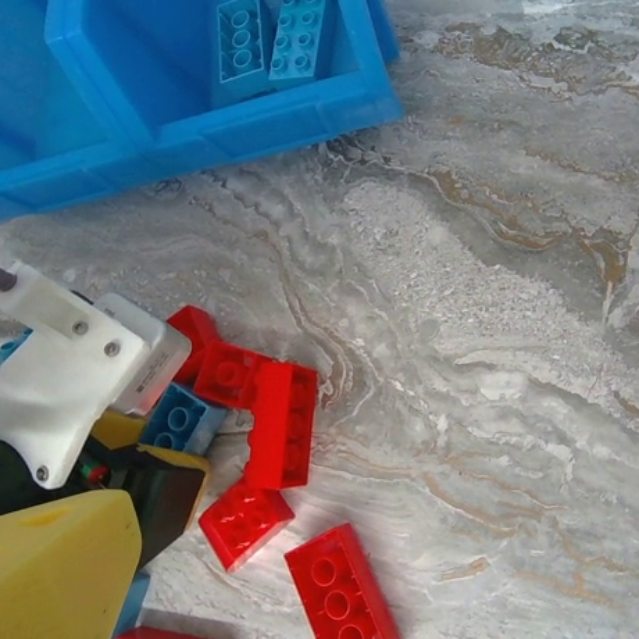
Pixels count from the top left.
In this photo, is the gripper on the right or the left side of the small blue brick at (303, 42)?

right

In terms of the image's left and right, which way does the small blue brick at (303, 42) go to reach the blue tray at (84, 72)?

left

